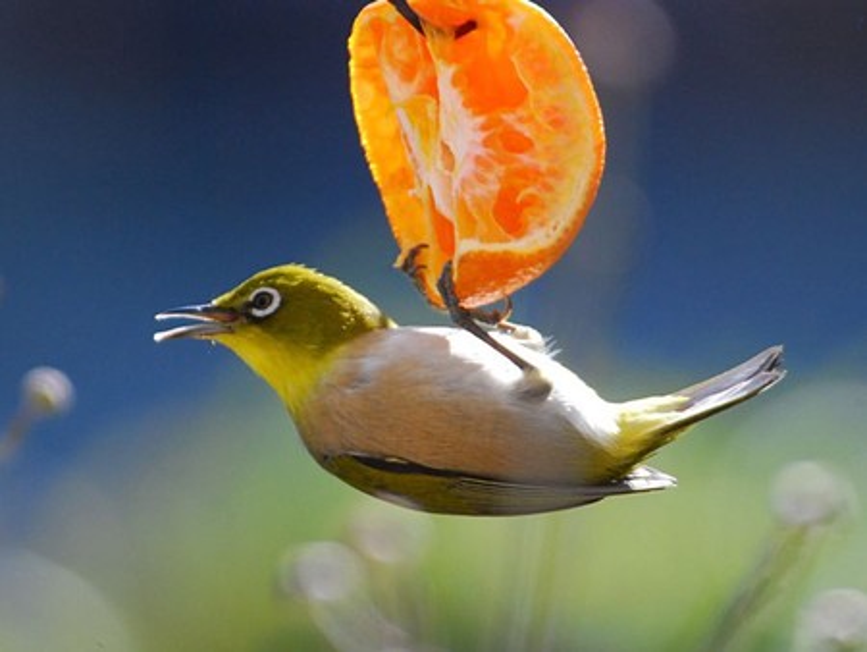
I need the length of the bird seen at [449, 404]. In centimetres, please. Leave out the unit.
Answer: 10.8
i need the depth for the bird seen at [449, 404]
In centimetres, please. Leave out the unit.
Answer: 42.5
